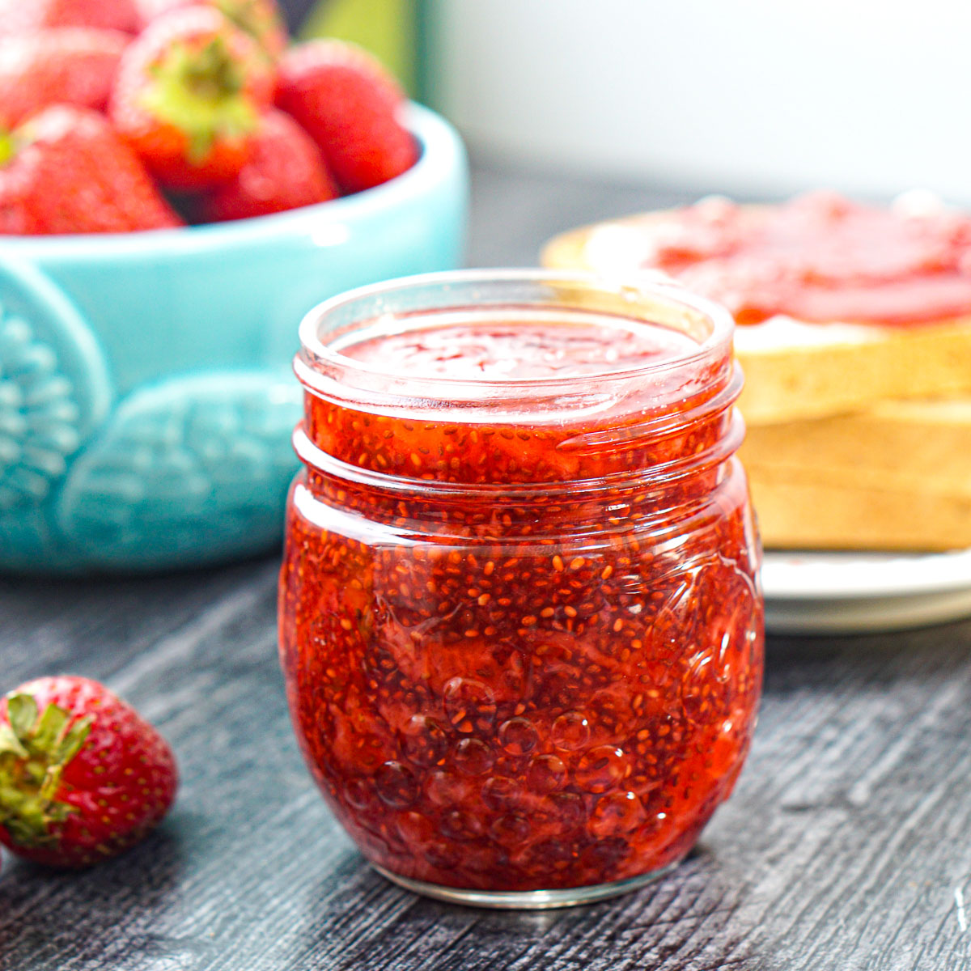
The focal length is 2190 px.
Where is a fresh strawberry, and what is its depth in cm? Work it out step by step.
Pixel: (192, 96)
Edge pixels: (183, 189), (200, 6)
Apparent size = sqrt((200 - 183)**2 + (189 - 6)**2) = 184 px
True size ~ 3.9 cm
Distance from the camera = focal length * true size / apparent size = 2190 * 3.9 / 184 = 46.4 cm
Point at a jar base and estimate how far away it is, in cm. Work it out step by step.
Pixel: (524, 895)
Edge pixels: (382, 875), (676, 863)
Apparent size = sqrt((676 - 382)**2 + (875 - 863)**2) = 294 px
True size ~ 4.6 cm
Distance from the camera = focal length * true size / apparent size = 2190 * 4.6 / 294 = 34.3 cm
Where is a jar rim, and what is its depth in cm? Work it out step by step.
Pixel: (508, 276)
Edge pixels: (302, 345), (729, 315)
Apparent size = sqrt((729 - 302)**2 + (345 - 315)**2) = 428 px
True size ~ 6.8 cm
Distance from the camera = focal length * true size / apparent size = 2190 * 6.8 / 428 = 34.8 cm
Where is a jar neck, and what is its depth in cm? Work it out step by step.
Pixel: (538, 499)
Edge pixels: (316, 499), (724, 476)
Apparent size = sqrt((724 - 316)**2 + (499 - 476)**2) = 409 px
True size ~ 6.1 cm
Distance from the camera = focal length * true size / apparent size = 2190 * 6.1 / 409 = 32.7 cm
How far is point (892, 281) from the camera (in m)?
0.482
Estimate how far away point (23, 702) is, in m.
0.349
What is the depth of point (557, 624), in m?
0.320
